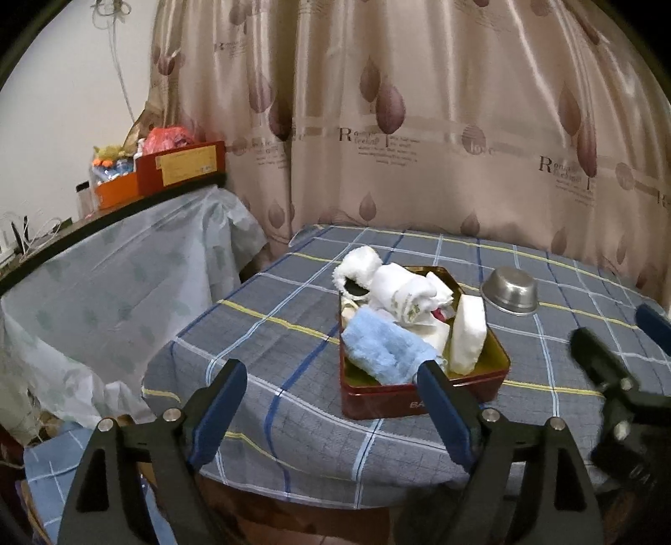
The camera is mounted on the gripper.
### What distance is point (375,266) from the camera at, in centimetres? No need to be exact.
Point (375,266) sits about 34 cm away.

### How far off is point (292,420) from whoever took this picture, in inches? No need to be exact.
It's roughly 9 in from the lens.

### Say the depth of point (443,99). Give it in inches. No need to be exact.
It's 17 in away.

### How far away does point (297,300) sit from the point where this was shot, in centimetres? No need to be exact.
That's 42 cm.

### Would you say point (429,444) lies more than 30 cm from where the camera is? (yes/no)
no

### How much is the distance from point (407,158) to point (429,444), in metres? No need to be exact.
0.60 m

